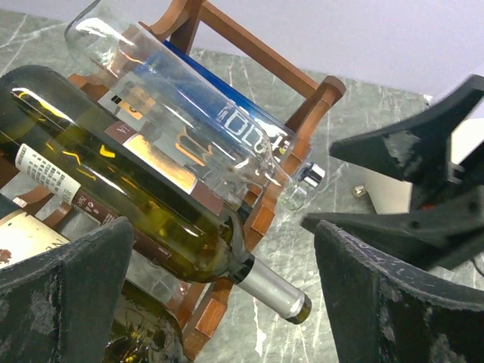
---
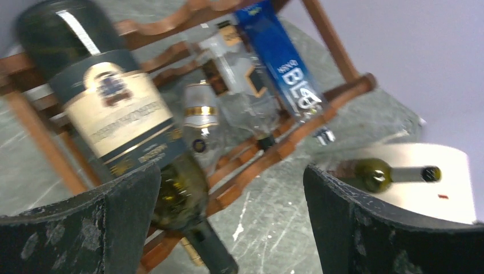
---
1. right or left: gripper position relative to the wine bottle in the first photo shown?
right
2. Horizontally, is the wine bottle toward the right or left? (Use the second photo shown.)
left
